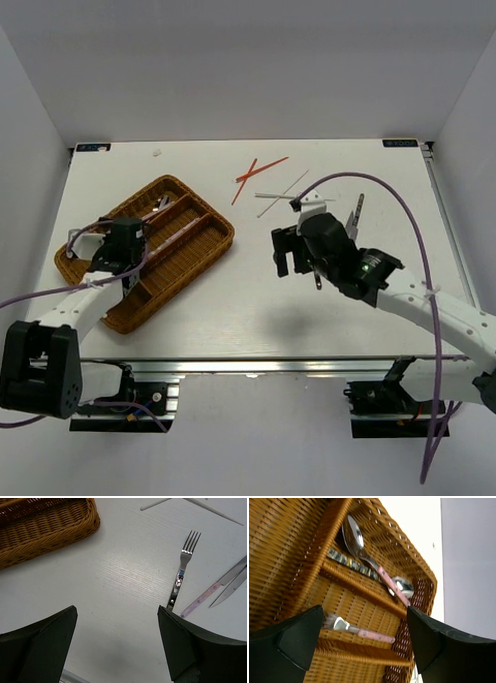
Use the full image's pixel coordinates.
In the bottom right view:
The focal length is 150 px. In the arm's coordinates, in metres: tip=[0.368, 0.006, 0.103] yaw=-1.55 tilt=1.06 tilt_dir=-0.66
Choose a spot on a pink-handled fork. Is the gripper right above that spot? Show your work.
Pink-handled fork: pixel (360, 631)
Spot straight below the gripper: (320, 598)
Gap right in the image ~ 0.064 m
Gap up in the image ~ -0.065 m
Image right, in the arm's axes = (cos(yaw), sin(yaw)) = (cos(-1.55), sin(-1.55)) = (0.021, -1.000)
Image up, in the arm's axes = (-sin(yaw), cos(yaw)) = (1.000, 0.021)
Move = gap right * image right + gap up * image up = 0.064 * (0.021, -1.000) + (-0.065) * (1.000, 0.021) = (-0.064, -0.065) m
Goal = tip + move = (0.368, 0.006) + (-0.064, -0.065) = (0.304, -0.059) m
Distance to move = sqrt((-0.064)**2 + (-0.065)**2) = 0.091 m
Lined up (within 0.02 m)? 0.091 >= 0.02, so no
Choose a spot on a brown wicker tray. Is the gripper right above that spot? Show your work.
Brown wicker tray: pixel (295, 544)
Spot straight below the gripper: (320, 598)
Gap right in the image ~ -0.029 m
Gap up in the image ~ 0.068 m
Image right, in the arm's axes = (cos(yaw), sin(yaw)) = (cos(-1.55), sin(-1.55)) = (0.021, -1.000)
Image up, in the arm's axes = (-sin(yaw), cos(yaw)) = (1.000, 0.021)
Move = gap right * image right + gap up * image up = -0.029 * (0.021, -1.000) + 0.068 * (1.000, 0.021) = (0.067, 0.030) m
Goal = tip + move = (0.368, 0.006) + (0.067, 0.030) = (0.435, 0.036) m
Distance to move = sqrt(0.067**2 + 0.030**2) = 0.073 m
Lined up (within 0.02 m)? 0.073 >= 0.02, so no
